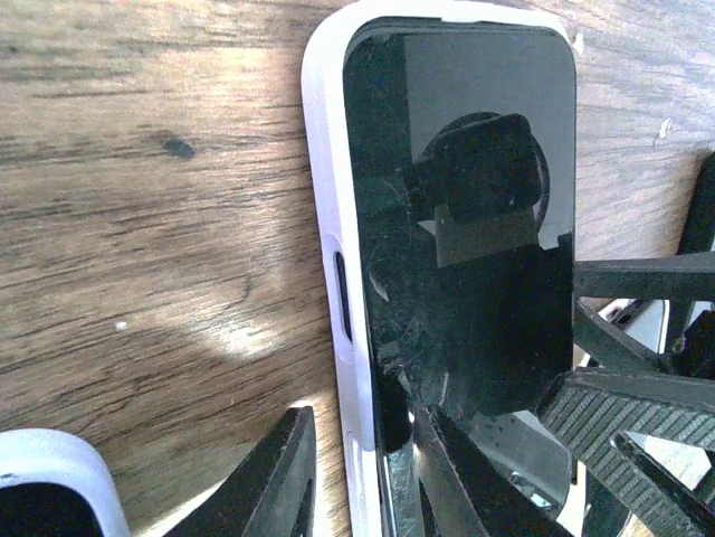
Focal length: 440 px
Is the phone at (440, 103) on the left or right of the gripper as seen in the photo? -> The answer is right.
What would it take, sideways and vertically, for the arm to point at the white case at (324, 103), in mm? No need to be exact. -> The move is 7 mm to the left and 66 mm up.
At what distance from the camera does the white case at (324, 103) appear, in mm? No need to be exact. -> It's about 75 mm away.
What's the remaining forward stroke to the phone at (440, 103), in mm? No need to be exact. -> Roughly 21 mm.
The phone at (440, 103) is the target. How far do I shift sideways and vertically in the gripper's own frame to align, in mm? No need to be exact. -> The in-plane displacement from the gripper axis to the phone at (440, 103) amounts to 15 mm to the right and 65 mm up.
